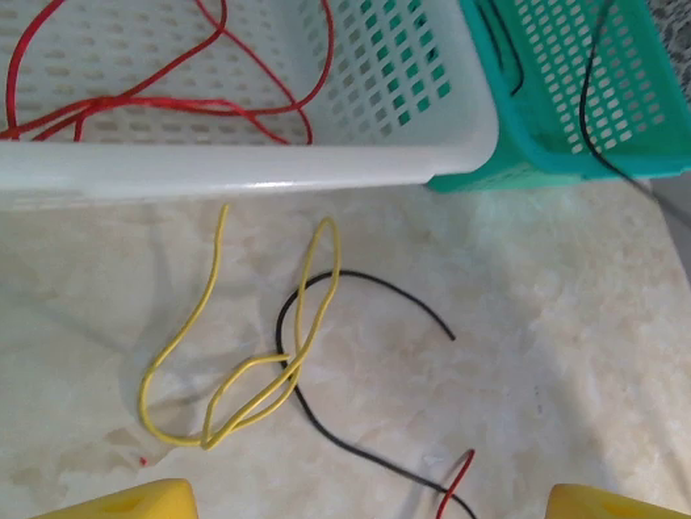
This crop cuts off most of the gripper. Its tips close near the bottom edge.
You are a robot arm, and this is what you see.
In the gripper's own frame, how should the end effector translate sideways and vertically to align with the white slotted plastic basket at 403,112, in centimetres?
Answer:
right 1.8 centimetres, then up 4.9 centimetres
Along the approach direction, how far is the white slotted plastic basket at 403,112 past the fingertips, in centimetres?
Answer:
24.2 centimetres
